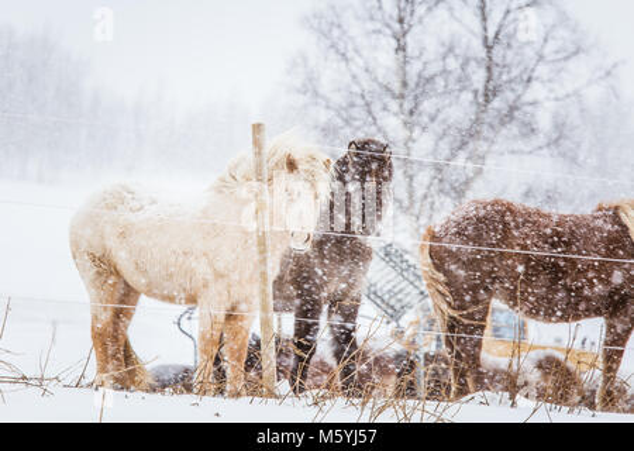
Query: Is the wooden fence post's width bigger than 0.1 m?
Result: no
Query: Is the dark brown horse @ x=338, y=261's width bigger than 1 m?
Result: no
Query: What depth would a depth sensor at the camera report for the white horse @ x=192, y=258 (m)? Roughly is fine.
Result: 4.5 m
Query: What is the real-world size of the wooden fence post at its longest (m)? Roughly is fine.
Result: 1.4 m
